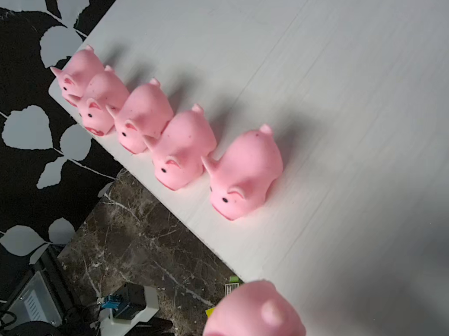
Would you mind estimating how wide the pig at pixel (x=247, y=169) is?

0.040 m.

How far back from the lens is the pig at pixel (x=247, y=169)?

0.144 m.

